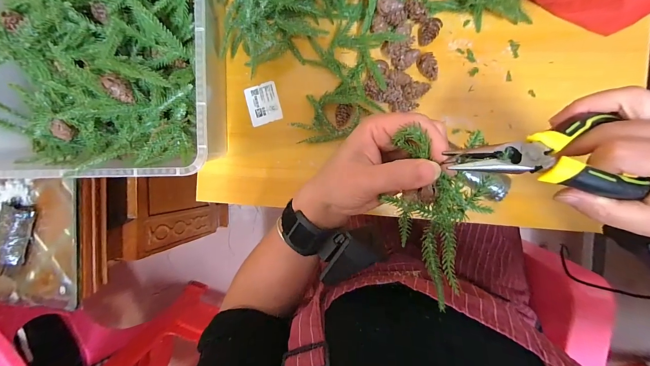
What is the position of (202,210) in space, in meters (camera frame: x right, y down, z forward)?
(-0.355, 0.079, 0.808)

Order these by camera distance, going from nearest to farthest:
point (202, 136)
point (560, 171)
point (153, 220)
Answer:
point (560, 171)
point (202, 136)
point (153, 220)

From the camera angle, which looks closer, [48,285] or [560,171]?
[560,171]

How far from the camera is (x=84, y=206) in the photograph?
17.77 inches

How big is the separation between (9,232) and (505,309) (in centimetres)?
68.3

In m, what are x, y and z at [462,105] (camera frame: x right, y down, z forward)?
(0.187, -0.106, 0.379)

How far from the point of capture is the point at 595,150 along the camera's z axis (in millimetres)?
178

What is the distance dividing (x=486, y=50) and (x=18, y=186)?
2.436 ft

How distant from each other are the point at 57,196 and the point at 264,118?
14.32 inches

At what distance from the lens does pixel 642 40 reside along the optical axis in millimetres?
343

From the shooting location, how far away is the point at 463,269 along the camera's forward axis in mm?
430

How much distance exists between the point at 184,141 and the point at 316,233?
0.608 feet

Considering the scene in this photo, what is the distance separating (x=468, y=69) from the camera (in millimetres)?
374

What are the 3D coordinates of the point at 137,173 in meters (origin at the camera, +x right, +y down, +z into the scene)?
(-0.193, -0.009, 0.286)

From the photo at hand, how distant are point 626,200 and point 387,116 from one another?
160 millimetres

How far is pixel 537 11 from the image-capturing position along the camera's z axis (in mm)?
355

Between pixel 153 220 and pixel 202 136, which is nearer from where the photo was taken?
pixel 202 136

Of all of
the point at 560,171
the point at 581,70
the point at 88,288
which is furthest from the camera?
the point at 88,288

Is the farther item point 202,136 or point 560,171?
point 202,136

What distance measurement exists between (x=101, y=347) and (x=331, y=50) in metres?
0.964

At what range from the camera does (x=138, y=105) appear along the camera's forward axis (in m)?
0.319

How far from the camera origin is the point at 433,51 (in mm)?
377

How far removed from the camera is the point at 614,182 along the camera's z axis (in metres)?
0.170
